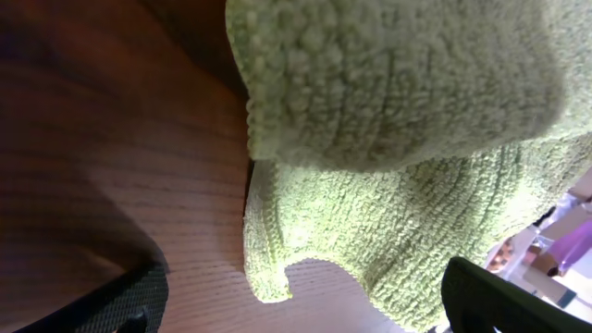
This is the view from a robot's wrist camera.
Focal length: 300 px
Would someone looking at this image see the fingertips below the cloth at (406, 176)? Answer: Yes.
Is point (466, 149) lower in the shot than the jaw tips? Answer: No.
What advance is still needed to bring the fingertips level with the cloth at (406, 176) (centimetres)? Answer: 3.3 cm.
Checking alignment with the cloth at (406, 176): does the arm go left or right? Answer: Right.
